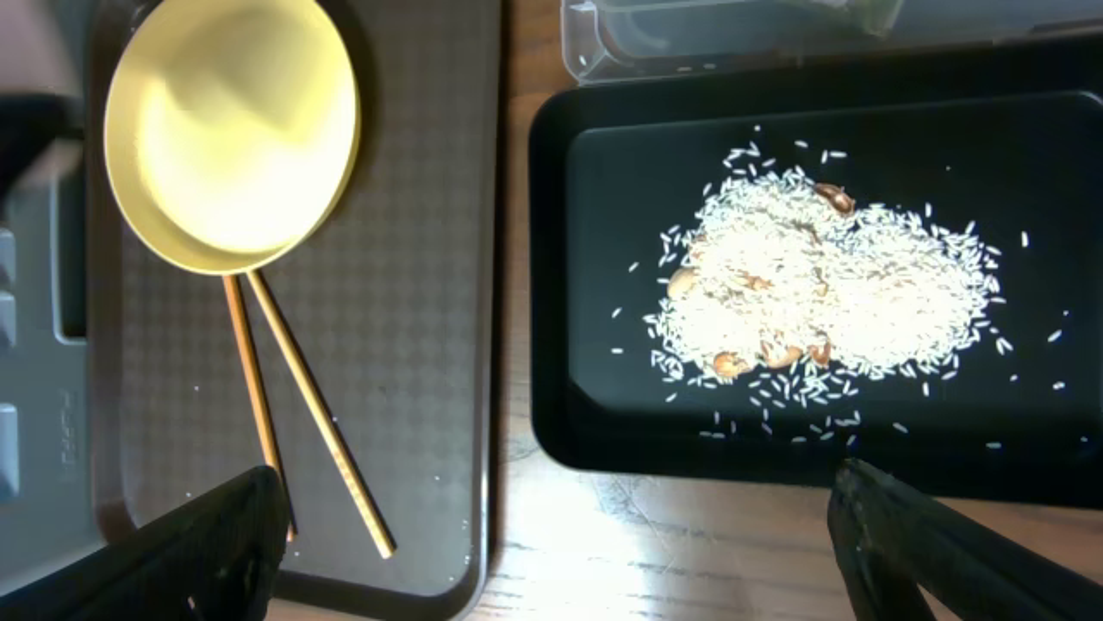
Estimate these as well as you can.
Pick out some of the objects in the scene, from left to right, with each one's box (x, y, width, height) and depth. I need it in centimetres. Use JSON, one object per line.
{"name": "dark gray tray", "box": [88, 0, 412, 619], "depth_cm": 34.1}
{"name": "yellow bowl", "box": [103, 0, 257, 274], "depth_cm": 36.2}
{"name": "wooden chopstick", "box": [222, 276, 76, 266], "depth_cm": 36.4}
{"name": "wooden chopstick", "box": [246, 271, 149, 288], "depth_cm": 35.1}
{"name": "black tray", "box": [529, 38, 574, 469], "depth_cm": 25.4}
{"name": "white rice pile", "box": [645, 169, 355, 211], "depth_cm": 28.0}
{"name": "brown nut", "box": [667, 267, 29, 31], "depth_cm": 29.4}
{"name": "brown nut", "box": [714, 352, 36, 26], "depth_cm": 29.0}
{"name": "brown nut", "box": [808, 342, 23, 25], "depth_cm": 27.8}
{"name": "brown nut", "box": [813, 183, 42, 33], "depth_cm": 27.3}

